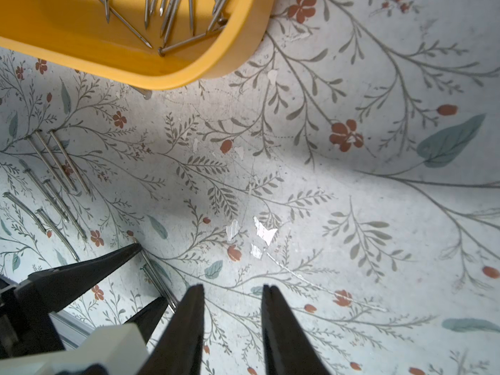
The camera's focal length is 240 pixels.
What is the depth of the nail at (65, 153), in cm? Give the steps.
Physical span ≈ 7.4 cm
Opposite edges: (51, 130), (90, 194)
Span in pixels = √((90 − 51)² + (194 − 130)²) = 75 px
Distance = focal length × physical span / span in pixels = 240 × 7.4 / 75 = 23.7 cm
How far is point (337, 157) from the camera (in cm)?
15.3
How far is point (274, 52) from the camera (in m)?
0.155
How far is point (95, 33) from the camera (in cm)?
20.0
